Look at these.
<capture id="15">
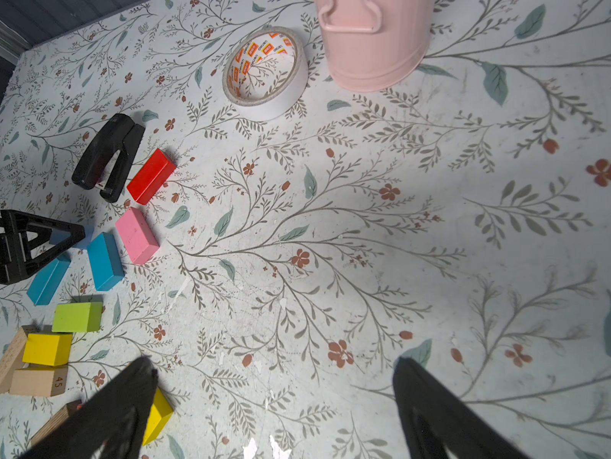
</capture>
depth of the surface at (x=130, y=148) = 31.1 cm
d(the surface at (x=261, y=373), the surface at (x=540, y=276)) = 20.9 cm
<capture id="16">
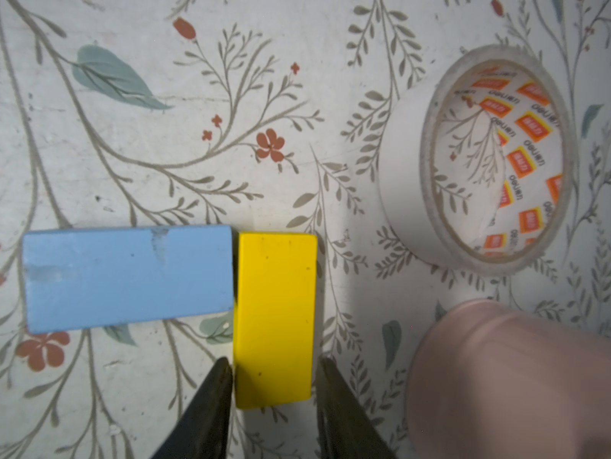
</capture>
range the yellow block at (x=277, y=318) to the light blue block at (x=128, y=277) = 5.2 cm
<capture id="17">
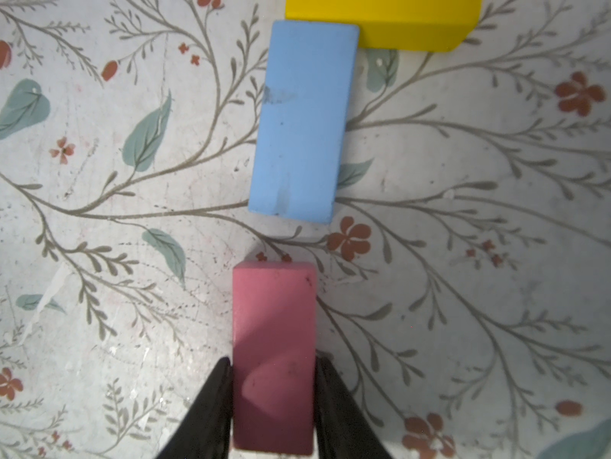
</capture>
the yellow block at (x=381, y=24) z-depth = 8.5 cm
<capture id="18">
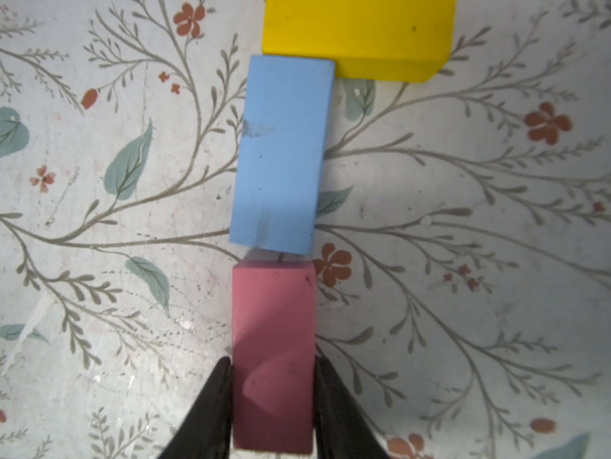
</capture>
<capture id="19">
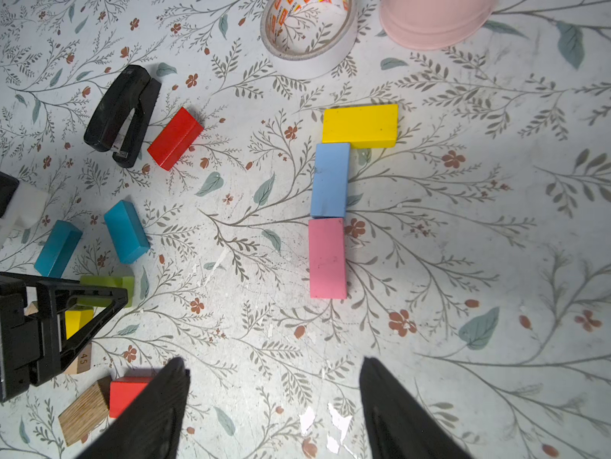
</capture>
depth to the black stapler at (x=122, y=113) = 25.3 cm
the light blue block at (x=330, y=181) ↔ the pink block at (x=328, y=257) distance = 6.0 cm
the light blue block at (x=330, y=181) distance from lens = 22.0 cm
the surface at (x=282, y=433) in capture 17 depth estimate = 8.8 cm
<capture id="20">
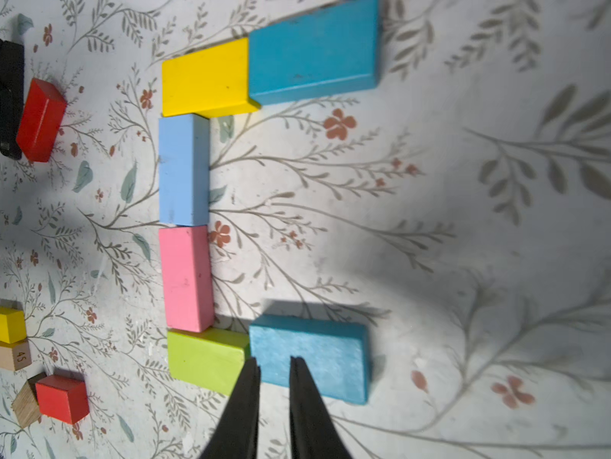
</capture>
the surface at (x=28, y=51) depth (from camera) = 21.3 cm
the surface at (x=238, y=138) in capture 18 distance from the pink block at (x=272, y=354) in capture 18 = 7.6 cm
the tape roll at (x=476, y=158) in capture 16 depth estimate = 15.0 cm
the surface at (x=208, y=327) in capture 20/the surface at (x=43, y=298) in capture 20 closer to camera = the surface at (x=208, y=327) in capture 20
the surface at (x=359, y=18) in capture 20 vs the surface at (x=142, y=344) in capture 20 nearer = the surface at (x=359, y=18) in capture 20
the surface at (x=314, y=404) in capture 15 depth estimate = 20.0 cm
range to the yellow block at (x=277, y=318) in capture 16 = 9.6 cm
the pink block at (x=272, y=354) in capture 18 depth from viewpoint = 8.7 cm
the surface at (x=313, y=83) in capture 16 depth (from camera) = 11.2 cm
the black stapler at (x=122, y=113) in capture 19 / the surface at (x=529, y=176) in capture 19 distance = 37.2 cm
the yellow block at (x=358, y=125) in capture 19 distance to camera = 22.3 cm
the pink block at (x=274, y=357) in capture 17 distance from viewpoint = 8.7 cm
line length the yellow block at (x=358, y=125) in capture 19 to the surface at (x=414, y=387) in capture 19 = 19.4 cm
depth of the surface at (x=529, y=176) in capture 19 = 20.9 cm
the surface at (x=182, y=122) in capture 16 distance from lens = 9.3 cm
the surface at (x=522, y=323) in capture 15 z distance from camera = 18.3 cm
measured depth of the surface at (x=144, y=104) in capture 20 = 16.9 cm
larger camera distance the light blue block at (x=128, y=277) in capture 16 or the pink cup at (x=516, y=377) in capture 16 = the pink cup
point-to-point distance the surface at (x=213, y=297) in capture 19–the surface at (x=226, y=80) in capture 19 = 21.7 cm
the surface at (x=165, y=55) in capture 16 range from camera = 8.9 cm
